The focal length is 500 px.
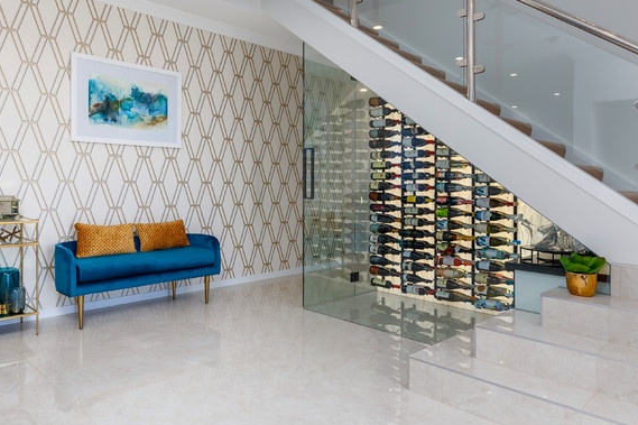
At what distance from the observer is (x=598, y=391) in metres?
2.54

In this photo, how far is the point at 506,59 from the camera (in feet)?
11.2

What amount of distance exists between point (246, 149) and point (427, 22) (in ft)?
8.64

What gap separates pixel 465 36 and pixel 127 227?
3.08 m

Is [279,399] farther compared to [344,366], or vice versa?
[344,366]

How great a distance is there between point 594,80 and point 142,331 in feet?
11.5

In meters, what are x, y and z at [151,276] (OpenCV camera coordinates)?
(-1.41, 0.53, 4.12)

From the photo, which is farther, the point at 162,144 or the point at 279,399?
the point at 162,144

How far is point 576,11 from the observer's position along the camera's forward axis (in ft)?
15.5

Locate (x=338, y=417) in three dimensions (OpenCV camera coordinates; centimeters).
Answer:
(7, 97, 250)

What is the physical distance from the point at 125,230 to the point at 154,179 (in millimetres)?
761

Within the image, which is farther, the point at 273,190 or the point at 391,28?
the point at 273,190

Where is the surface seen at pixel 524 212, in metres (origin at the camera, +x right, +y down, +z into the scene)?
(1.35, -0.01, 3.59)

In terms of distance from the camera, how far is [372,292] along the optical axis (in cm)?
418

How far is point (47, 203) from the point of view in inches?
158

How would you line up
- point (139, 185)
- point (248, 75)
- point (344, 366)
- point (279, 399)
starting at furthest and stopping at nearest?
point (248, 75), point (139, 185), point (344, 366), point (279, 399)

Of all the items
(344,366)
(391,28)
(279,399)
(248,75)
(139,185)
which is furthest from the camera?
(248,75)

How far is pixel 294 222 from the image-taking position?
6356 millimetres

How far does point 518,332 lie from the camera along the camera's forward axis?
2856 mm

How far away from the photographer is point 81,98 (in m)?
4.17

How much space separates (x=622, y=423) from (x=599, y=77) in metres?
2.00

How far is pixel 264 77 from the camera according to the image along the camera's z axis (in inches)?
230

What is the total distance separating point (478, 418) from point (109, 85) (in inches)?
152
